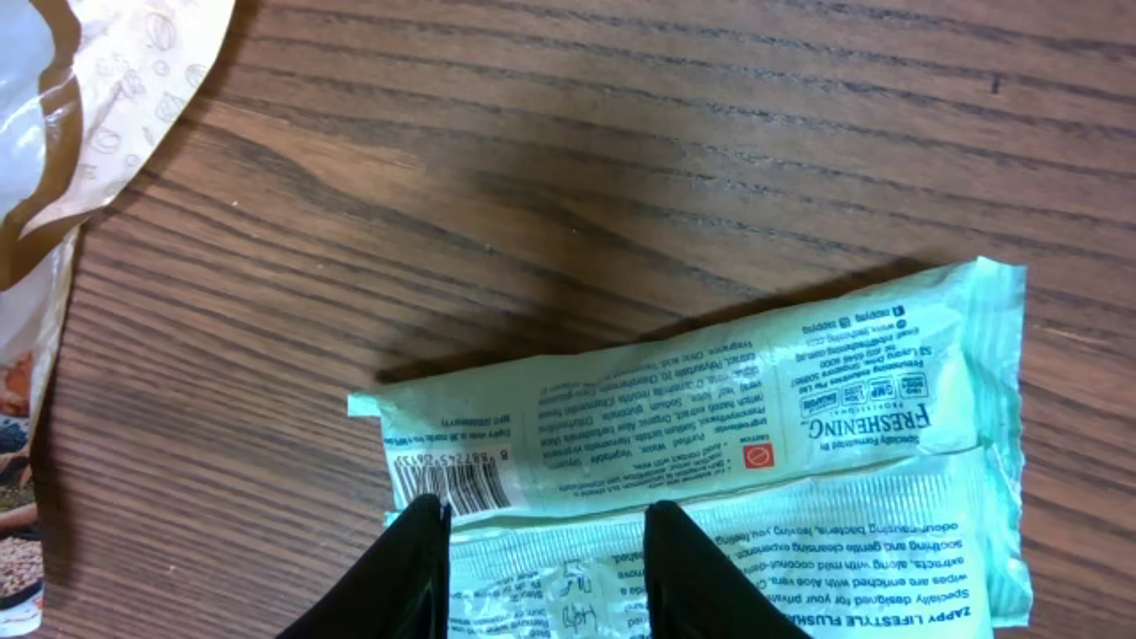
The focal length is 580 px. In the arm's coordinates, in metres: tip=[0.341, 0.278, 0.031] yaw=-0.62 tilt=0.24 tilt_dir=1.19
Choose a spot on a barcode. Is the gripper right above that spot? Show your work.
Barcode: at (467, 487)
Going straight down, the gripper lands at: (568, 472)
Error right in the image ≈ -0.021 m
Error up in the image ≈ -0.004 m
Image right, in the arm's axes = (cos(yaw), sin(yaw)) = (cos(-0.62), sin(-0.62)) = (0.814, -0.581)
Image up, in the arm's axes = (-sin(yaw), cos(yaw)) = (0.581, 0.814)
Move = error right · image right + error up · image up = -0.021 · (0.814, -0.581) + (-0.004) · (0.581, 0.814) = (-0.019, 0.009) m
Goal = tip + move = (0.341, 0.278) + (-0.019, 0.009) = (0.322, 0.287) m
Distance to move = √((-0.019)² + 0.009²) = 0.021 m
Lined up (within 0.02 m)? 0.021 ≥ 0.02, so no
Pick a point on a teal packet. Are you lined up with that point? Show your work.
Teal packet: at (849, 382)
Going straight down, the gripper lands at: (568, 472)
Error right in the image ≈ 0.052 m
Error up in the image ≈ 0.021 m
Image right, in the arm's axes = (cos(yaw), sin(yaw)) = (cos(-0.62), sin(-0.62)) = (0.814, -0.581)
Image up, in the arm's axes = (-sin(yaw), cos(yaw)) = (0.581, 0.814)
Move = error right · image right + error up · image up = 0.052 · (0.814, -0.581) + 0.021 · (0.581, 0.814) = (0.055, -0.013) m
Goal = tip + move = (0.341, 0.278) + (0.055, -0.013) = (0.396, 0.265) m
Distance to move = √(0.055² + (-0.013)²) = 0.057 m
Lined up (within 0.02 m)? 0.057 ≥ 0.02, so no
